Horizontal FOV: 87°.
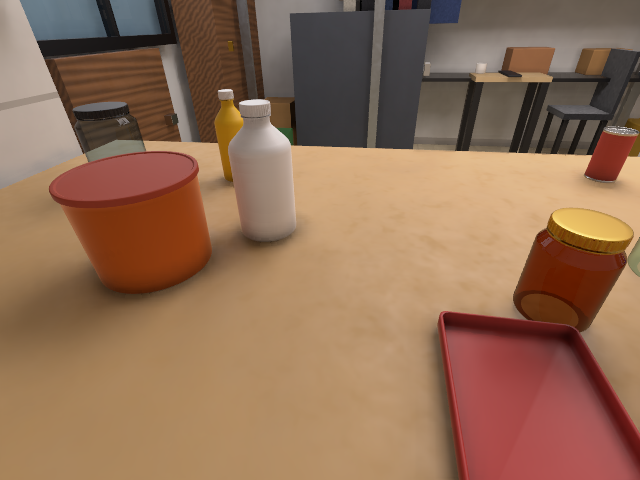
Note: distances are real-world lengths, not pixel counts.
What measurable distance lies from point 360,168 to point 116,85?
193.5cm

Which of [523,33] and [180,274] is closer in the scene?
[180,274]

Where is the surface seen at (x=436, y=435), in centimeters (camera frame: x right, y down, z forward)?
(10.6, 17.7, 30.4)

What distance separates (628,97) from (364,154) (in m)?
3.532

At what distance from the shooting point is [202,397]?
34.0 cm

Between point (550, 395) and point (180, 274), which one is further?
point (180, 274)

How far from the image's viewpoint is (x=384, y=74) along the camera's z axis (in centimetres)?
294.0

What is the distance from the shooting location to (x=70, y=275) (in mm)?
514

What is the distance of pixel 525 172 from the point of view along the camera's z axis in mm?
820

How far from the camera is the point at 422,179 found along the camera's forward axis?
2.616ft

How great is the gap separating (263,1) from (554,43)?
281.1cm

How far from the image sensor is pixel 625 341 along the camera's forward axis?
0.387m

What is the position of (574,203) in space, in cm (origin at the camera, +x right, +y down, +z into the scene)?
(51.5, -7.4, 67.7)

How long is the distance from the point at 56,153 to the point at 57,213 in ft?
1.416

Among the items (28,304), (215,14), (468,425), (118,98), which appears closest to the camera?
(468,425)

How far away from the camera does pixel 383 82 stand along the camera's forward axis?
297.6cm

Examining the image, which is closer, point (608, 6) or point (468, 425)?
point (468, 425)

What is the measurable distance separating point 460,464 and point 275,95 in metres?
4.048

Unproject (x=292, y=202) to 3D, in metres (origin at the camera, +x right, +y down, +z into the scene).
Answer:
(-0.047, -0.064, 0.574)

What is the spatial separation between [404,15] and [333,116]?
97.8 cm

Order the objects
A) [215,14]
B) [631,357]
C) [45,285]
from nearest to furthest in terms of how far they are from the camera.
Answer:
[631,357] < [45,285] < [215,14]

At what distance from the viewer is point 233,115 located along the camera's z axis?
0.734 m

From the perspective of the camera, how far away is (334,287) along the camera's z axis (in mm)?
477
